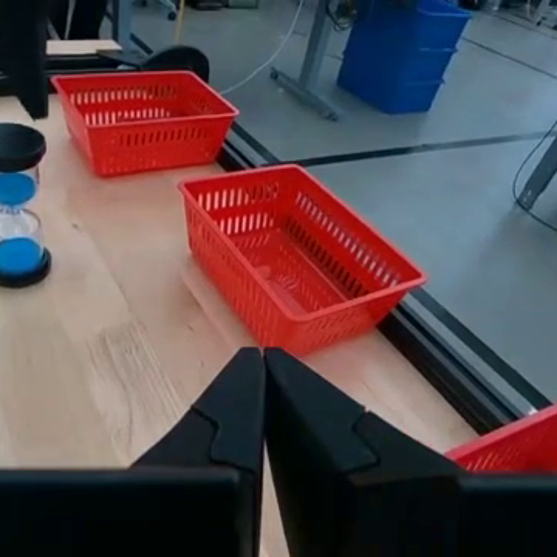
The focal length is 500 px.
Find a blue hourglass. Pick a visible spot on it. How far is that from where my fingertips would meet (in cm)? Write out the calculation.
Where the fingertips would meet: at (262, 368), depth: about 10.9 cm
Blue hourglass: at (11, 141), depth: about 29.4 cm
Ahead = object depth - fingertip depth = 29.4 - 10.9 = 18.5 cm
Right of the fingertips: about -13.0 cm
Down from the fingertips: about -10.2 cm
Straight-line distance = sqrt(ahead^2 + right^2 + down^2) = sqrt(18.5^2 + (-13.0)^2 + (-10.2)^2) = 24.8 cm
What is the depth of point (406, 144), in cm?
256.0
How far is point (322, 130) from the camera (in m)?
2.550
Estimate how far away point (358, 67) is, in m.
2.883
